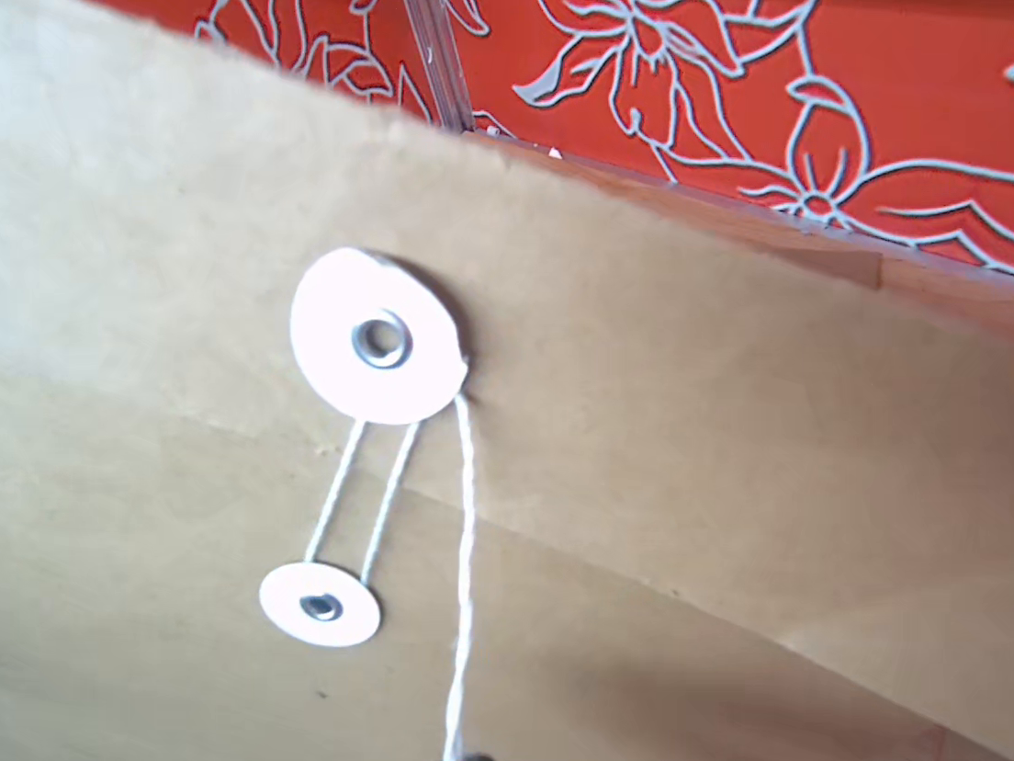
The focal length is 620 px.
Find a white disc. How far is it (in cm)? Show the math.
Position in the image: (373, 329)
Edges: (301, 282), (447, 403)
Apparent size = sqrt((447 - 301)^2 + (403 - 282)^2) = 190 px
Actual size: about 2.4 cm
Depth = focal length * actual size / apparent size = 620 * 2.4 / 190 = 7.8 cm
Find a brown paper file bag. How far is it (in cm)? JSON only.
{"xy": [826, 516], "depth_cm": 8.6}
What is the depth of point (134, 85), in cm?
7.1
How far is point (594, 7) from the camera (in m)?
0.63
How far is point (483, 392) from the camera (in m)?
0.09
